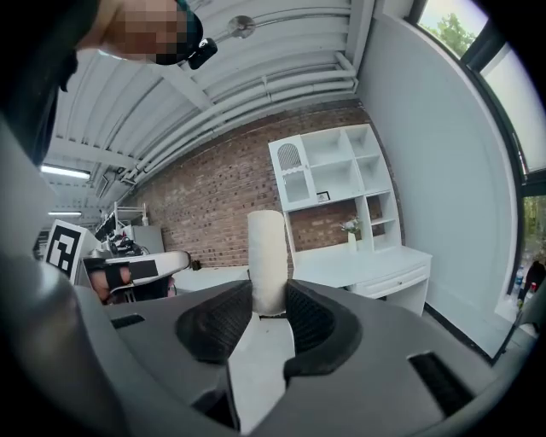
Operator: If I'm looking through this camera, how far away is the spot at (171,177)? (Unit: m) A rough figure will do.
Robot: 1.8
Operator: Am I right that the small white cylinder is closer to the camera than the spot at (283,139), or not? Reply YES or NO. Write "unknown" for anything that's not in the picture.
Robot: YES.
